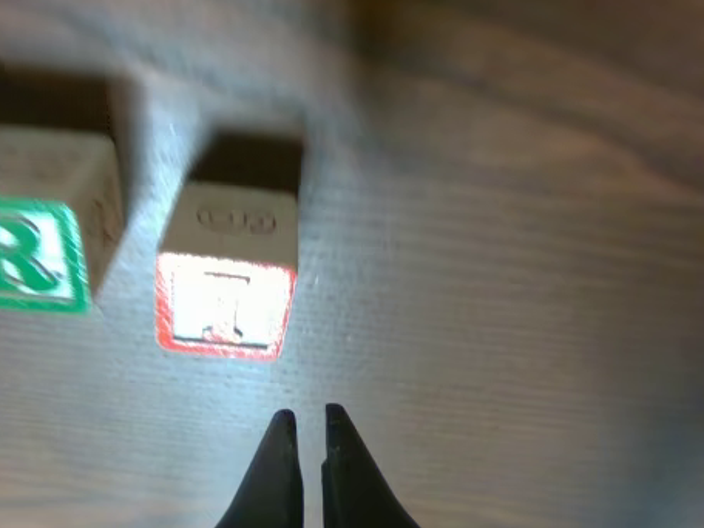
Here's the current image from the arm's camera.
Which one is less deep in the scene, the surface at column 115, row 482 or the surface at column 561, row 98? surface at column 561, row 98
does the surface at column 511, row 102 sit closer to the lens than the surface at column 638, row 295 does yes
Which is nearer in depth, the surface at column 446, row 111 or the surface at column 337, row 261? surface at column 446, row 111
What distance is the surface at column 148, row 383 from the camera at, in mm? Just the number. 169
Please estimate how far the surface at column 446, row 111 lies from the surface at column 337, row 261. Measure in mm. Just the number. 50
